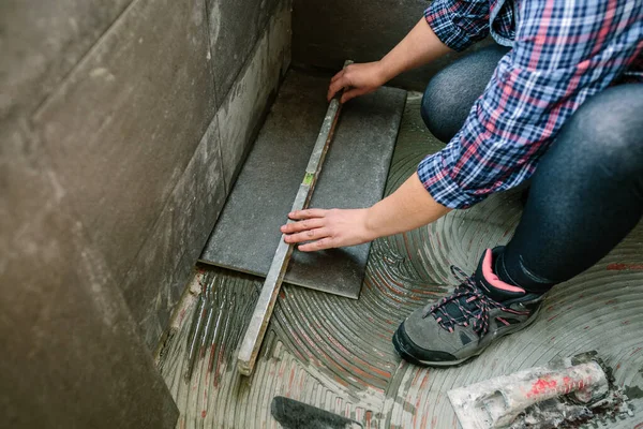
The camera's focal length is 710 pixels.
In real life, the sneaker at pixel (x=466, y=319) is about 25cm long.
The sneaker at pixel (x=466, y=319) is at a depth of 116cm.
